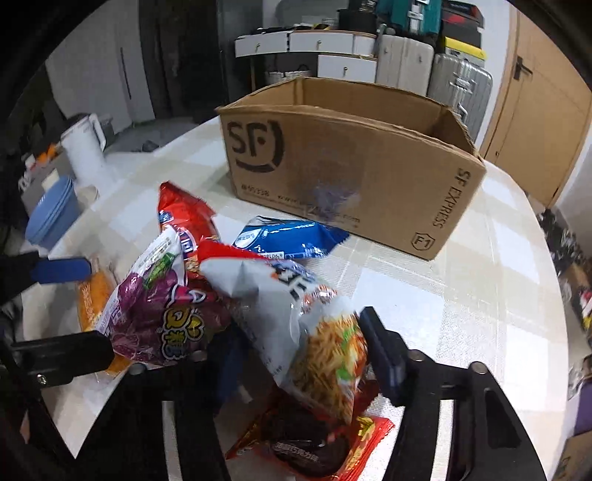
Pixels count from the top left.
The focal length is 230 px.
The spot at pixel (263, 376) is further than the red chocolate packet @ (310, 440) by how much? Tell me briefly.

By about 4.4 cm.

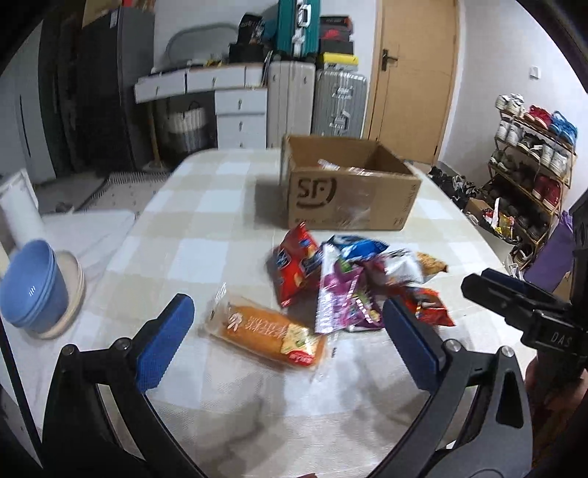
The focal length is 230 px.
The red bag @ (296, 264) is further than the orange bread pack @ (271, 331) by how much? Tell me briefly.

By about 7.3 cm.

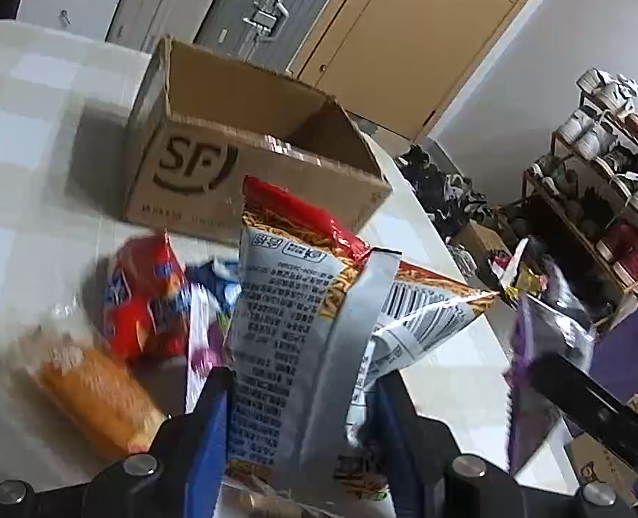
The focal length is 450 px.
The open brown cardboard box @ (244, 151) is further than the spot at pixel (289, 264) by how much? Tell me briefly.

By about 23.4 cm.

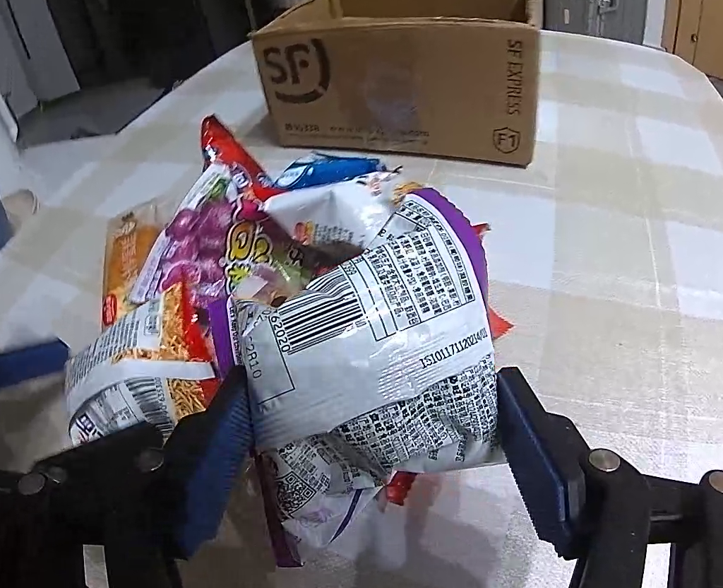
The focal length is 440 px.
The spot at pixel (98, 98) is further than the spot at pixel (570, 527) by how much? Tell me briefly.

By about 213.9 cm.

